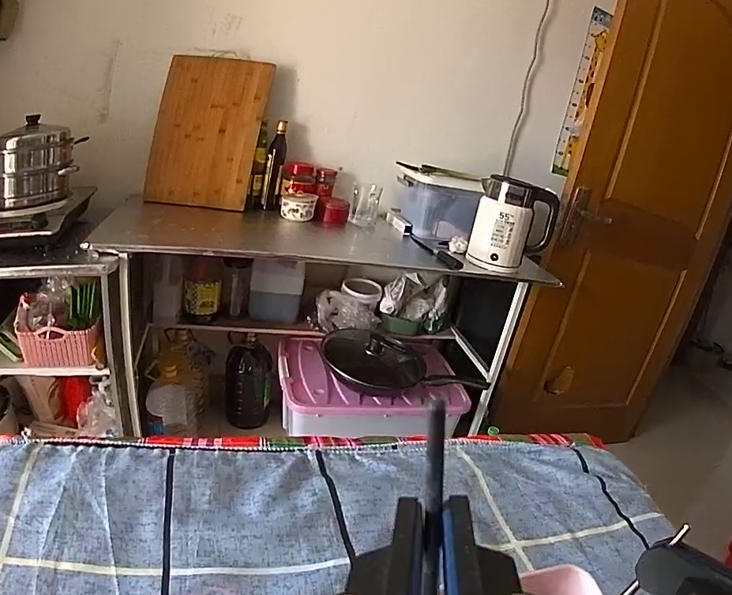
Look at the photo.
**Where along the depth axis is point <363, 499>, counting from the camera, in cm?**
Estimated at 44.0 centimetres.

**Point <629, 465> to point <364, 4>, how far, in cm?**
Straight line: 198.3 centimetres.

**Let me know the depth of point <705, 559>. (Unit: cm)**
Looks like 12.7 centimetres.

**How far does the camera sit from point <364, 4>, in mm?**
Approximately 1295 millimetres.

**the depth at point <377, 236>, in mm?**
It's about 1345 millimetres away.

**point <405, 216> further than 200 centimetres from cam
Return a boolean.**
false

